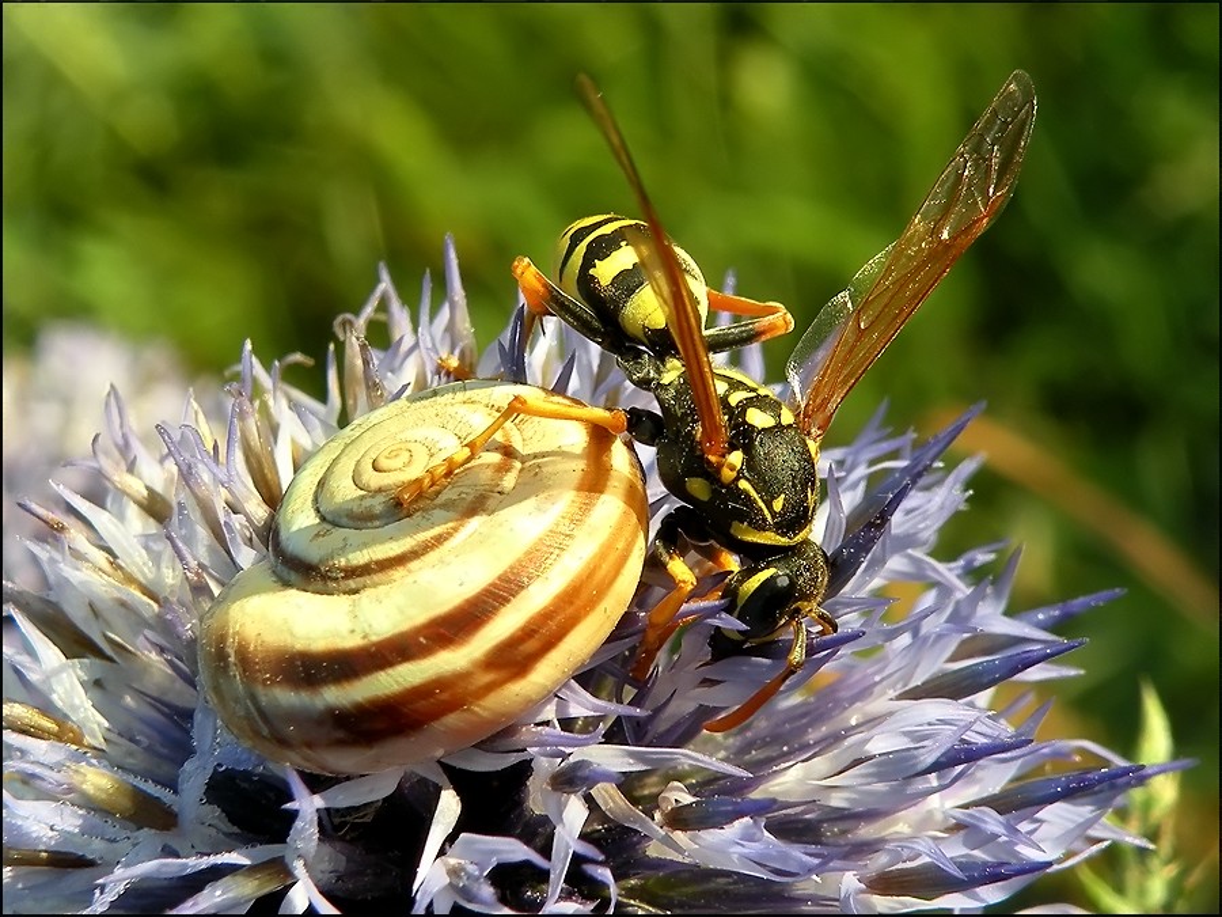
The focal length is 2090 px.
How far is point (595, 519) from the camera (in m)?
0.060
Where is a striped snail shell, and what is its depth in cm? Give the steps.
Location: (427, 586)
Edge pixels: (223, 720), (630, 451)
Apparent span = sqrt((630 - 223)^2 + (720 - 451)^2) = 488 px
Physical span: about 1.4 cm
Depth = focal length * physical span / apparent span = 2090 * 1.4 / 488 = 6.0 cm
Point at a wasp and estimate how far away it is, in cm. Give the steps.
Location: (731, 408)
Edge pixels: (633, 674), (1019, 71)
Apparent span = sqrt((1019 - 633)^2 + (674 - 71)^2) = 716 px
Physical span: about 2.3 cm
Depth = focal length * physical span / apparent span = 2090 * 2.3 / 716 = 6.7 cm
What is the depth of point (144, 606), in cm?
7.1
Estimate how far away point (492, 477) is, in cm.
6.1
